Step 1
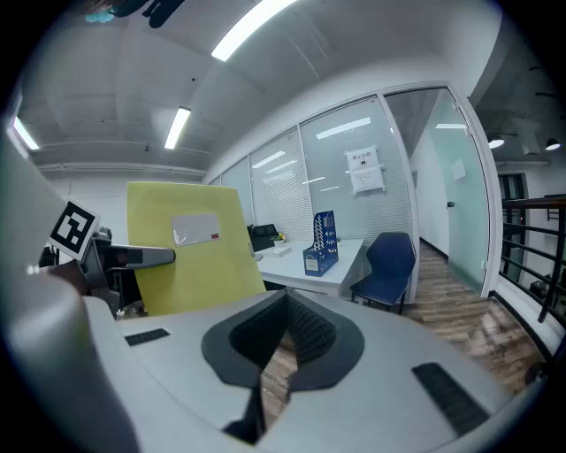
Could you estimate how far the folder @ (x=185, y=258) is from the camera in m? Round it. 0.2 metres
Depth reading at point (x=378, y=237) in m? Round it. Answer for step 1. 1.1 metres
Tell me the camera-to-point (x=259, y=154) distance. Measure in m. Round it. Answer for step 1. 2.1 metres
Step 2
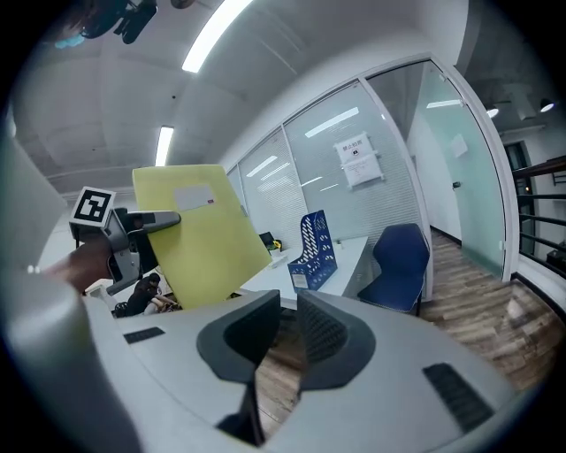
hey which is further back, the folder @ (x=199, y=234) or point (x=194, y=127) point (x=194, y=127)
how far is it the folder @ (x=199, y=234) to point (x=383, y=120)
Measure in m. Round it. 1.6 metres
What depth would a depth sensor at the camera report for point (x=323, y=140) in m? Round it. 1.3 metres
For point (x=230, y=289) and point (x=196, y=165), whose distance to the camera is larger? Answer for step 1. point (x=196, y=165)
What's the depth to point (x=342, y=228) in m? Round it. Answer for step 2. 1.3 metres
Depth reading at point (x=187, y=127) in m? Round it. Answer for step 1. 2.4 metres
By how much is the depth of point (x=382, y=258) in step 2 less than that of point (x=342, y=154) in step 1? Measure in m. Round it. 0.4 metres
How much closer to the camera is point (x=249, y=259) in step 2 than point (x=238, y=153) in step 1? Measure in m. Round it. 2.1 metres
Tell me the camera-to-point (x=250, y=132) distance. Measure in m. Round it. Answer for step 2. 2.0 metres
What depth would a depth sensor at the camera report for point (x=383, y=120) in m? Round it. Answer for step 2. 0.9 metres
